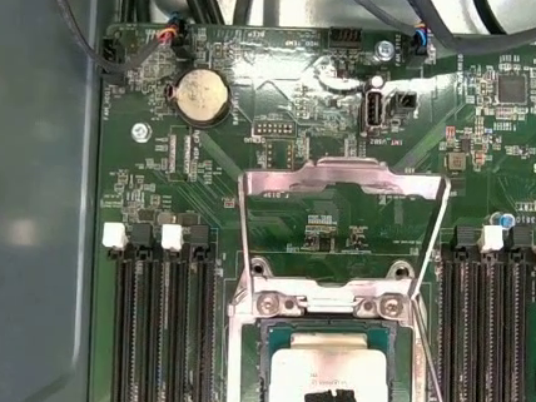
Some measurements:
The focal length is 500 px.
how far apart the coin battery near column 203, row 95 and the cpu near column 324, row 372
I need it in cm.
11 cm

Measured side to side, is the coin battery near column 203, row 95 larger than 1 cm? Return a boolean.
true

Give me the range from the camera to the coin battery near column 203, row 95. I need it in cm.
19 cm

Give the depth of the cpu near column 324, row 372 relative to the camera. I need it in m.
0.18 m

